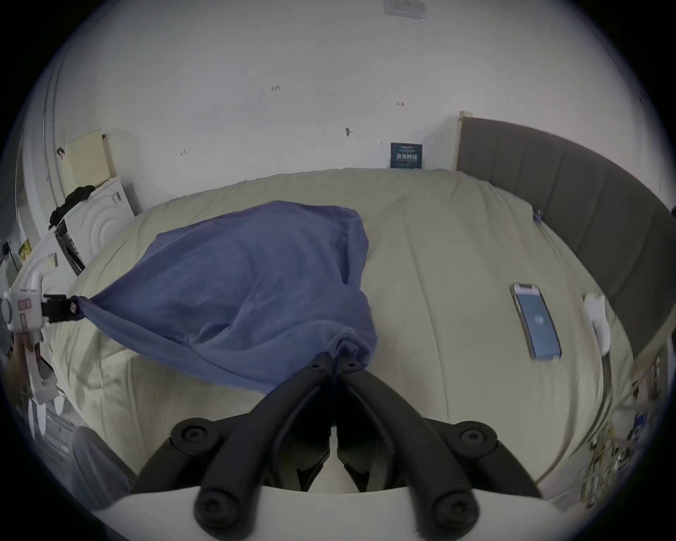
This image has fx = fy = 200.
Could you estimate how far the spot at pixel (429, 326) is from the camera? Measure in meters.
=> 0.235
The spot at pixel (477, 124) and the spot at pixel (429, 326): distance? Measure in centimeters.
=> 94.0
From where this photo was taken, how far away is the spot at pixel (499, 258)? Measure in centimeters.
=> 31.2
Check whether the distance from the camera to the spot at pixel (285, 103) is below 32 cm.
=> No
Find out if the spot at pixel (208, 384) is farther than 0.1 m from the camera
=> Yes
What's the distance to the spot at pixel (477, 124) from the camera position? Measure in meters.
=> 0.581
